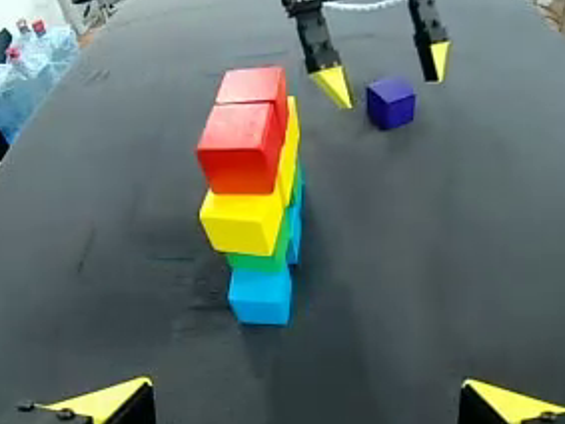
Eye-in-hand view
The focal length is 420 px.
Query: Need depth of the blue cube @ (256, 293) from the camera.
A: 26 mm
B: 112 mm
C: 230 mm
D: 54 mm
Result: C
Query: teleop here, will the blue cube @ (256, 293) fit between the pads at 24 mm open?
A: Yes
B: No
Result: B
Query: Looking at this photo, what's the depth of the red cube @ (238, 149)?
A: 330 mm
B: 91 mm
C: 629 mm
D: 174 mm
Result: D
